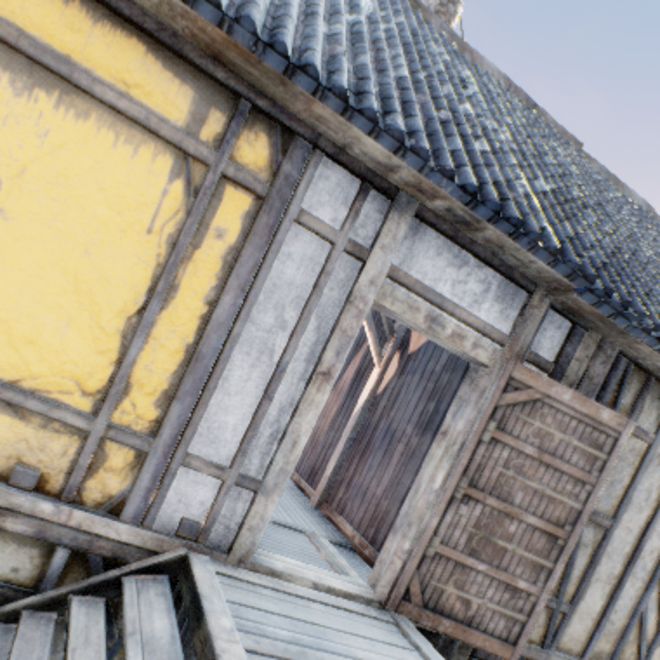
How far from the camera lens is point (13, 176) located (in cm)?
320

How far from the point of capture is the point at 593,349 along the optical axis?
4.79 metres

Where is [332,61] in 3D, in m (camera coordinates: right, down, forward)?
(0.01, -1.51, 3.48)

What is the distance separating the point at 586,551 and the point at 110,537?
4.20 metres

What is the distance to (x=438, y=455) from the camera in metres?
4.46

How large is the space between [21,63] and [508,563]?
4606 millimetres

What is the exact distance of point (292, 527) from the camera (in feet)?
18.7

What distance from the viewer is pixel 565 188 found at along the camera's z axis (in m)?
5.53

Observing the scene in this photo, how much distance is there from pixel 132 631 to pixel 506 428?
301cm

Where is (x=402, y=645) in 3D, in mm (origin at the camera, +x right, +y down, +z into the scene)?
(509, 2215, 3613)

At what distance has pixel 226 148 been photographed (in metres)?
3.57

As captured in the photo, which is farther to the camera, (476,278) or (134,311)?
(476,278)

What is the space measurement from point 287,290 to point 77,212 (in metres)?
1.32

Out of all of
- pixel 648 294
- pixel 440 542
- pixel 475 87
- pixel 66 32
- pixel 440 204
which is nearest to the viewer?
pixel 66 32

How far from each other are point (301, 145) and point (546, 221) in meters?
1.85

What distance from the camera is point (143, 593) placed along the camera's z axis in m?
3.12

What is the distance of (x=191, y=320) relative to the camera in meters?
3.58

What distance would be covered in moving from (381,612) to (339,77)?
3.62 m

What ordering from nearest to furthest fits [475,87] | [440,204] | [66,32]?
[66,32], [440,204], [475,87]

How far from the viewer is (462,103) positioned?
5111mm

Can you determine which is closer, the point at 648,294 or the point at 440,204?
the point at 440,204

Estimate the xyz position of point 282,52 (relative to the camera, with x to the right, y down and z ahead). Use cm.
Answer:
(-24, -137, 306)
